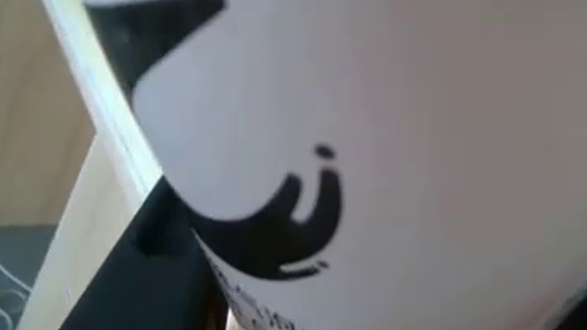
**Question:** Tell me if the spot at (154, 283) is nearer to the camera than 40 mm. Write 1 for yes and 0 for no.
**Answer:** 0

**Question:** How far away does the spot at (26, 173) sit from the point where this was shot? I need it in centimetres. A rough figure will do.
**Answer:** 134 cm from the camera.

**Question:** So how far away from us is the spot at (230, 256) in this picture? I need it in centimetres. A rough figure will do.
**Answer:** The spot at (230, 256) sits about 7 cm away.

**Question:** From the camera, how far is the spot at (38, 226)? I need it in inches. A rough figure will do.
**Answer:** 58 in from the camera.

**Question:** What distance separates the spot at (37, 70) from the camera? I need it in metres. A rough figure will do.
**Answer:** The spot at (37, 70) sits about 1.17 m away.

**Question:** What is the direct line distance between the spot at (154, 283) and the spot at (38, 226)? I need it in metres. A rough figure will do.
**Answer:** About 1.54 m apart.

